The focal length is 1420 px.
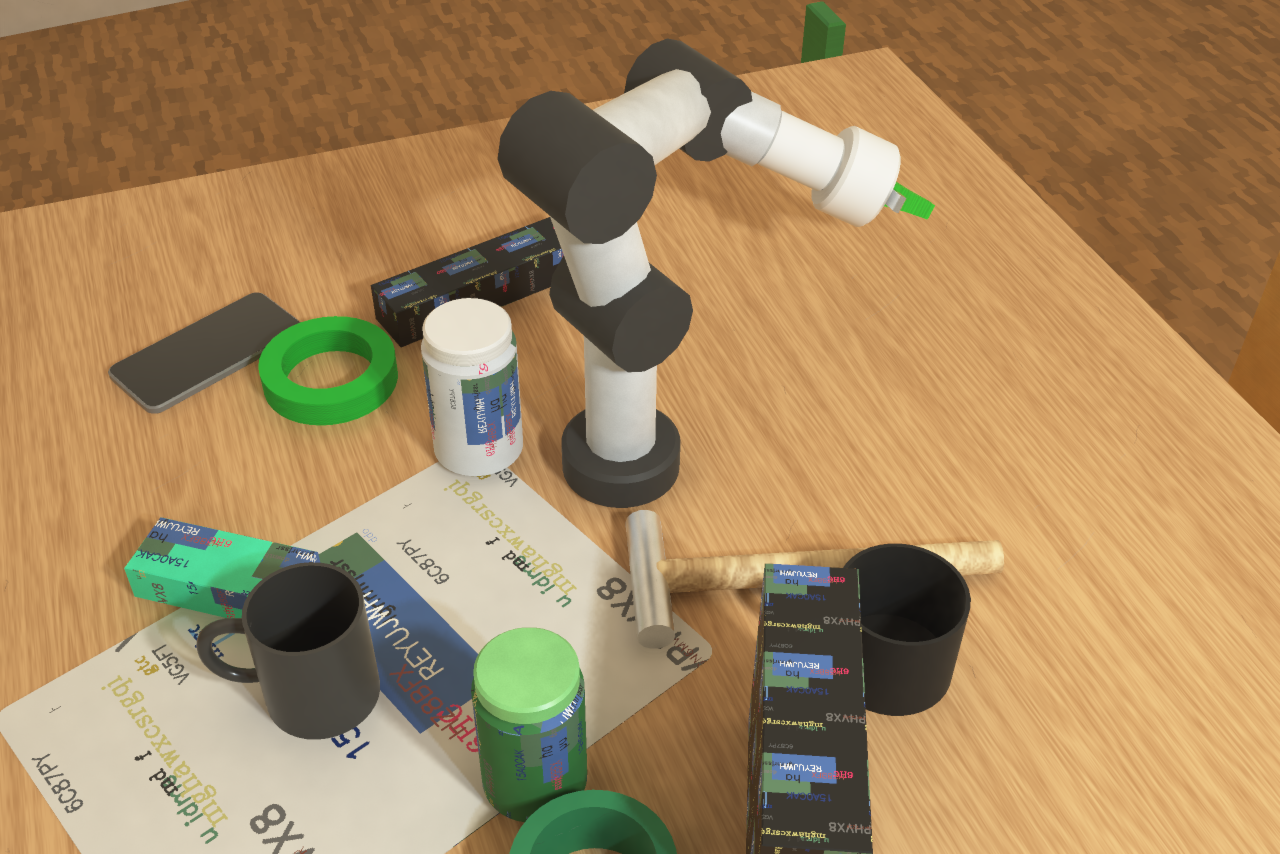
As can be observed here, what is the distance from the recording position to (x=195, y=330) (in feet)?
4.087

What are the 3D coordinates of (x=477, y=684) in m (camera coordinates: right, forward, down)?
(-0.096, 0.834, 0.151)

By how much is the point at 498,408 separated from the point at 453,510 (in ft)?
0.294

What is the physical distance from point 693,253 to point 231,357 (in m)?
0.435

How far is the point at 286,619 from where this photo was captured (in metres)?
0.965

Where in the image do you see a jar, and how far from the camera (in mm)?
[472,386], 1055 mm

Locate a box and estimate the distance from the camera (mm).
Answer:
[205, 566], 1014 mm

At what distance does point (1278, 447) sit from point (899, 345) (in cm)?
32.0

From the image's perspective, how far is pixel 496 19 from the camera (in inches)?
135.00

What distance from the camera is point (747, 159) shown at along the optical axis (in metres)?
1.149

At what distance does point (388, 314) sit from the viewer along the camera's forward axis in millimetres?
1235

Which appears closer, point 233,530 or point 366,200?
point 233,530

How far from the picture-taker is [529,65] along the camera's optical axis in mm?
3270

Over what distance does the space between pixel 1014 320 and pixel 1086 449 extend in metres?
0.168

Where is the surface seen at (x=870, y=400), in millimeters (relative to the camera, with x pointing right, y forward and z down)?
(195, 1199, -22)

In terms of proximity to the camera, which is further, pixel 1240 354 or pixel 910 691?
pixel 1240 354

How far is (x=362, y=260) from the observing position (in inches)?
52.58

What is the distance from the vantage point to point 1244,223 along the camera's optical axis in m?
2.836

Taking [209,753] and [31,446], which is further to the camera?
[31,446]
